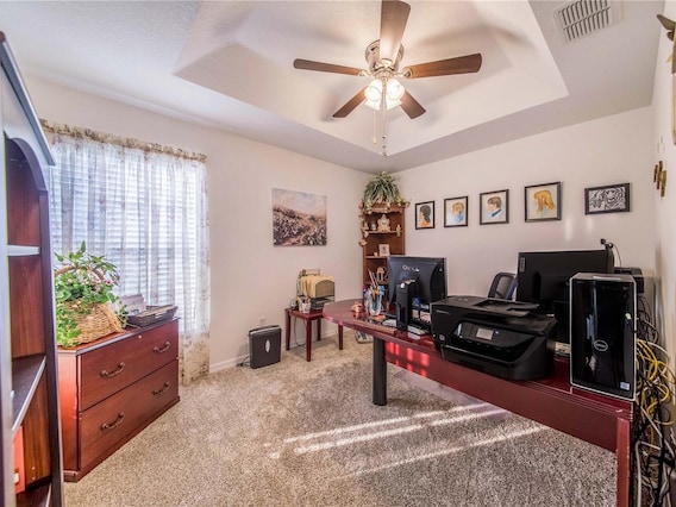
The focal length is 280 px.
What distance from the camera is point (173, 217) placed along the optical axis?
266 centimetres

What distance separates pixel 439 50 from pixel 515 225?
1.95 metres

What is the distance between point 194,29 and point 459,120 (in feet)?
7.60

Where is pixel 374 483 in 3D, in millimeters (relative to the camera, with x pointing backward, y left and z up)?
(-1475, -203, -1235)

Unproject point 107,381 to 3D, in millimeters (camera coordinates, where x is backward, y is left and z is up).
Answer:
(-1799, 1409, -790)

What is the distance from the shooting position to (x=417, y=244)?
13.1ft

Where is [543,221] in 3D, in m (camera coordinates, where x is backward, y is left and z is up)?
(-2.78, -2.17, 0.33)

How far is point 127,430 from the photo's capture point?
6.26ft

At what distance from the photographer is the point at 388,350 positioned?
8.21 feet

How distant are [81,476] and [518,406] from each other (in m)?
2.53

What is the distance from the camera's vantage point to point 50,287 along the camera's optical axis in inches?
40.1

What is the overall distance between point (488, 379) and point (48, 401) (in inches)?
85.1

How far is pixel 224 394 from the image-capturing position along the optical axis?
247cm

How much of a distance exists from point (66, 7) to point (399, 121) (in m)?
2.78

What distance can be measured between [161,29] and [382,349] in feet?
8.25

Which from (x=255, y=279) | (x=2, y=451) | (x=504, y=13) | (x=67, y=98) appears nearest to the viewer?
(x=2, y=451)

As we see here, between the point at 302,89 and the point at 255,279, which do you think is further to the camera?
the point at 255,279

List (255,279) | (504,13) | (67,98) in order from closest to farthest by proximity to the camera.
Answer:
(504,13)
(67,98)
(255,279)

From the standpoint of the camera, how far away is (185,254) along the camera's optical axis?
272cm

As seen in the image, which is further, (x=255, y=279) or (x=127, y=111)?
(x=255, y=279)

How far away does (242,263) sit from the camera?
3.18m

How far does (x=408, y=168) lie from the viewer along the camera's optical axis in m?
4.06

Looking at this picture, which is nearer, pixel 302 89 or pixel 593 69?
pixel 593 69
